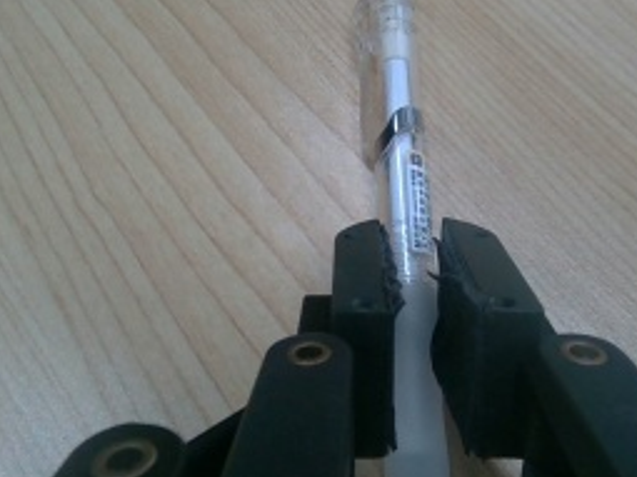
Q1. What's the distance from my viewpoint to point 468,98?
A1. 5.3 inches or so.

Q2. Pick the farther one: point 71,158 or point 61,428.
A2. Point 71,158 is more distant.

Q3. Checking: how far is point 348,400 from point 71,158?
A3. My estimate is 4.6 inches.

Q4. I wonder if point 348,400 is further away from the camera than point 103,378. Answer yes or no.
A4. No.

